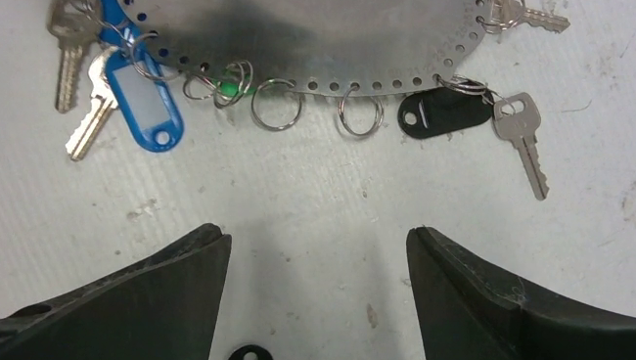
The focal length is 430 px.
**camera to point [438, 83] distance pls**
I'd estimate 20 centimetres.

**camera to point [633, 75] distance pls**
I'd estimate 21 centimetres.

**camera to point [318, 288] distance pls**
I'd estimate 19 centimetres.

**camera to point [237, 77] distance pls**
I'd estimate 19 centimetres.

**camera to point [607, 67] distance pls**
I'd estimate 21 centimetres.

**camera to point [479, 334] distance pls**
I'd estimate 8 centimetres.

